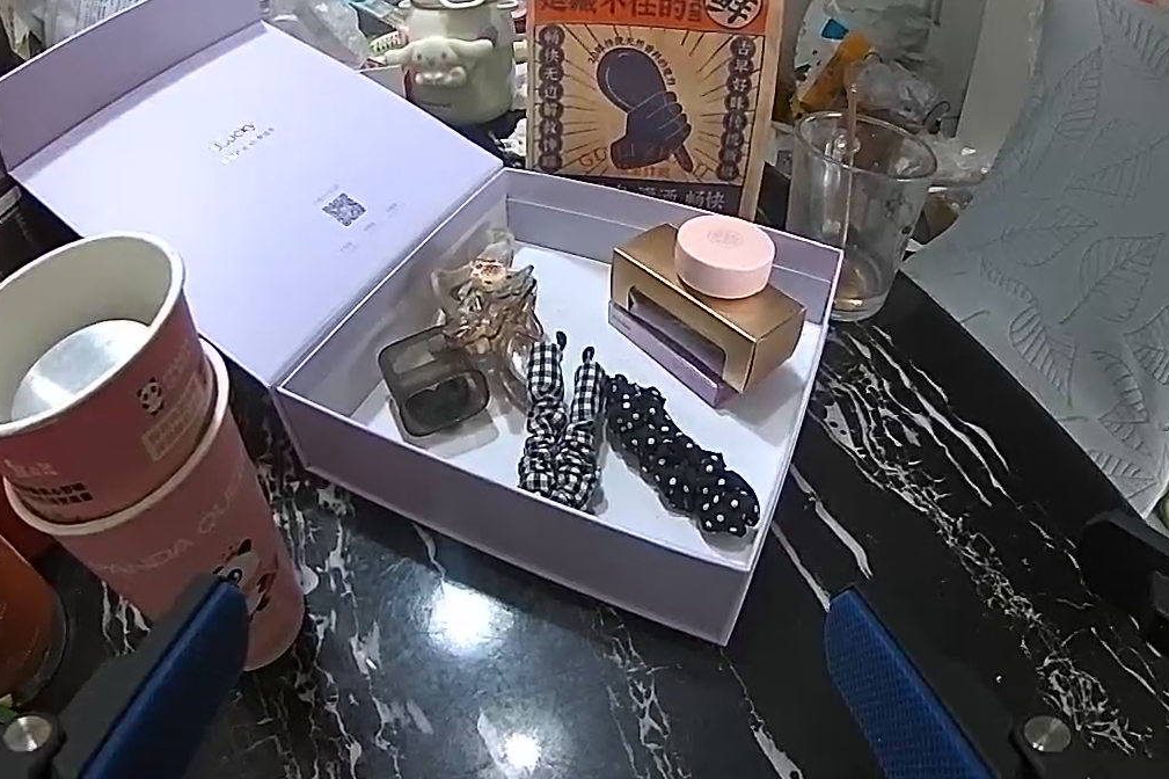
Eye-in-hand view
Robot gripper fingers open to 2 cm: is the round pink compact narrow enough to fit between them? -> Nope
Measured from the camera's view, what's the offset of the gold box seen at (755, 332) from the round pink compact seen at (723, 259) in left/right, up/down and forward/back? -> 1.4 cm to the right / 3.6 cm down / 0.6 cm back
